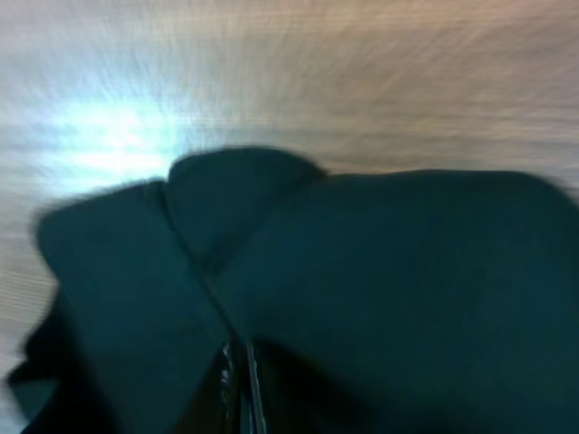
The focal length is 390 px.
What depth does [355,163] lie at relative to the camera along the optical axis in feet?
0.53

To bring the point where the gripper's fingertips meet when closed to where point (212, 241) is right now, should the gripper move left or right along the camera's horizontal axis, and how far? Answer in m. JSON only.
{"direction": "left", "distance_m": 0.025}

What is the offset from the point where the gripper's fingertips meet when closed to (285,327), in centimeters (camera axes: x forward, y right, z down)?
(7.6, 0.8, 1.3)

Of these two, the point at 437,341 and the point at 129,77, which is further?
the point at 129,77

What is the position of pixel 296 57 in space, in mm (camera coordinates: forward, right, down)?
(164, 2, -67)

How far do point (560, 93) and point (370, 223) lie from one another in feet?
0.26

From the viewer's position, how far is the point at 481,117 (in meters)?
0.15

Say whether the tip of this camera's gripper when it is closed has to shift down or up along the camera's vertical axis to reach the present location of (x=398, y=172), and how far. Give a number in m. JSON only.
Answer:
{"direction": "up", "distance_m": 0.052}

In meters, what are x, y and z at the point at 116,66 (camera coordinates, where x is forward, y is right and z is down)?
(0.181, -0.084, -0.073)

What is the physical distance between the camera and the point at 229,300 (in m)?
0.17

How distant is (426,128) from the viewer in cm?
15.6

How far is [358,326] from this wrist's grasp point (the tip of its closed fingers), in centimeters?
8.0

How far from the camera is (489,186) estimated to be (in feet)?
0.50

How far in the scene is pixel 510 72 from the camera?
0.15 m

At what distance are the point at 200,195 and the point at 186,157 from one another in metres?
0.02

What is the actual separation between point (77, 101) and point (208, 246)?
100 mm

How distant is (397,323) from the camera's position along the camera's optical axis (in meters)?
0.16

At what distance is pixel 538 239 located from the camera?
0.15m

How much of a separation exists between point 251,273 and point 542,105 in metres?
0.13

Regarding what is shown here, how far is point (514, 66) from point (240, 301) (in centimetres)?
14.0

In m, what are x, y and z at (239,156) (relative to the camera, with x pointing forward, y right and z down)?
(0.170, -0.022, -0.027)

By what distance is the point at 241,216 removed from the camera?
17.0 centimetres

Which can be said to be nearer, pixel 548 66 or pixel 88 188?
pixel 548 66

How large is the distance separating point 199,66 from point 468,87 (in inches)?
4.36

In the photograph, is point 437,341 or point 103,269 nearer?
point 437,341
